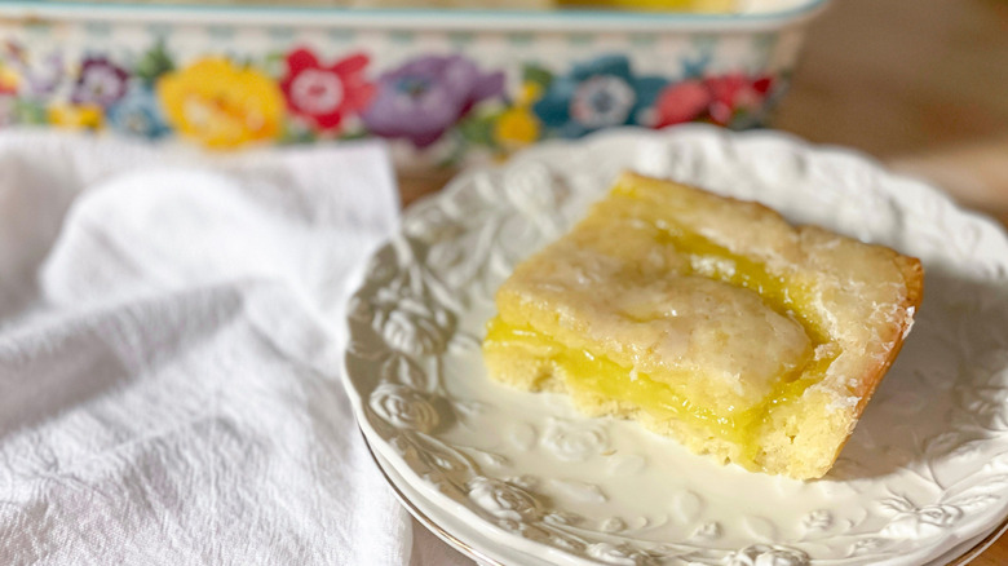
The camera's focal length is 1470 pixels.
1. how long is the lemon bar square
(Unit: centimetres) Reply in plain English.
Roughly 7.8 centimetres at its longest.
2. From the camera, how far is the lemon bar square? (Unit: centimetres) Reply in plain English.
27.8 centimetres from the camera.
